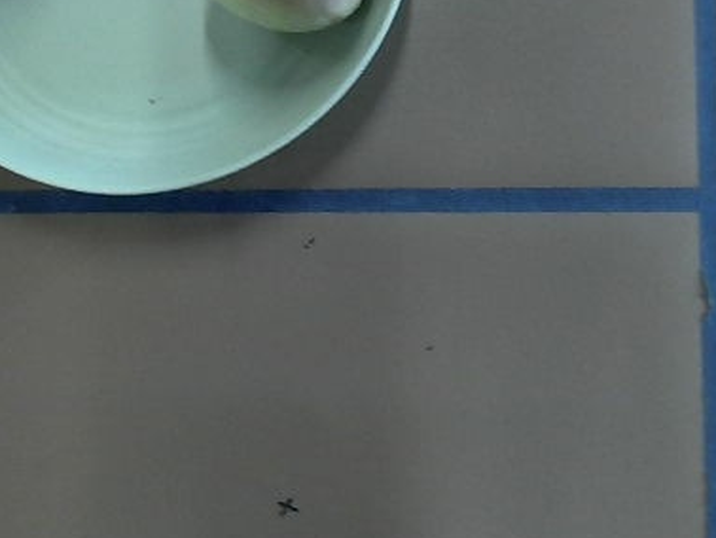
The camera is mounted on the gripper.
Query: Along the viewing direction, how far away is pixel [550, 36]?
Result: 36cm, roughly.
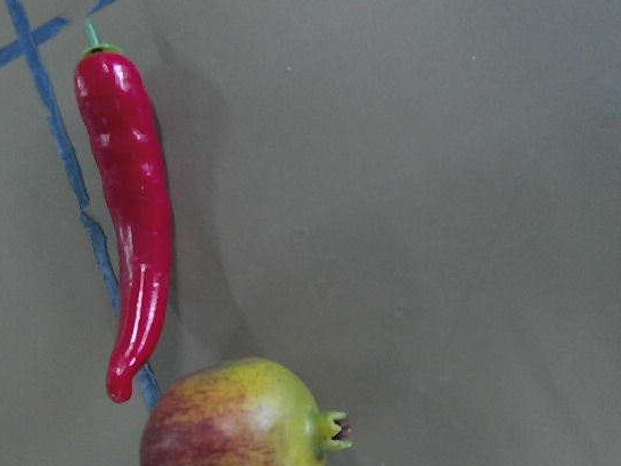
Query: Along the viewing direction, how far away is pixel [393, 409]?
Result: 26cm, roughly.
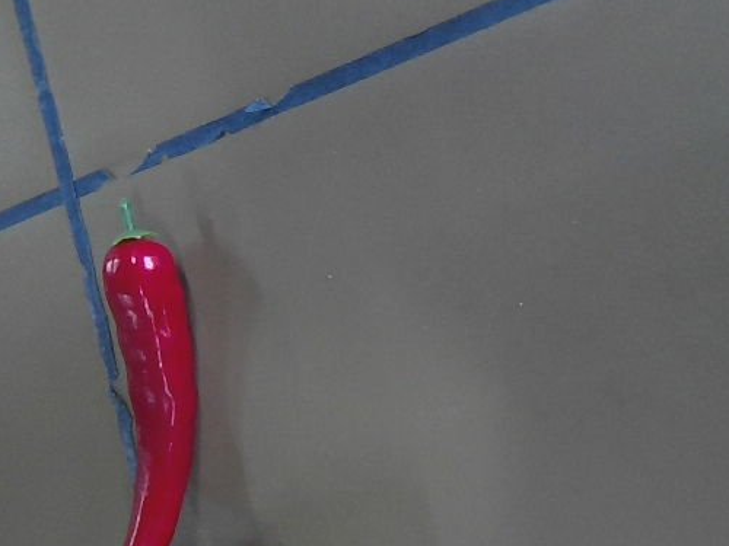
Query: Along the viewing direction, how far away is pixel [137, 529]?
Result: 32cm, roughly.
